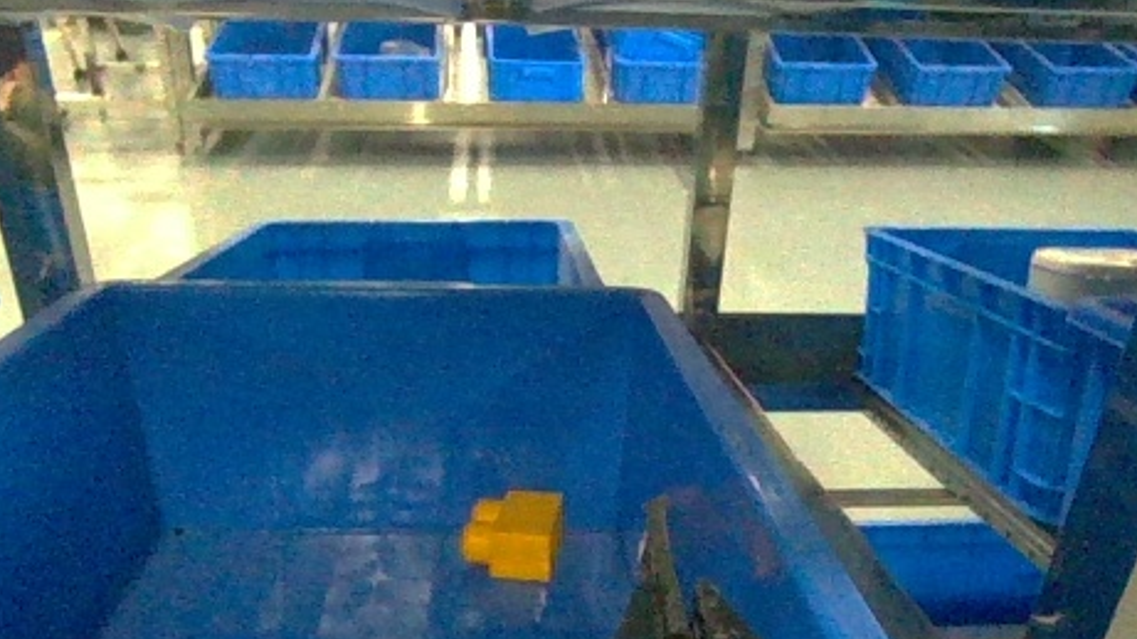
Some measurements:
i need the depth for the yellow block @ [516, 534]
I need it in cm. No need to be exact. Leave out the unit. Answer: 61
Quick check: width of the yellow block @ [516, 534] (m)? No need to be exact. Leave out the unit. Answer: 0.06
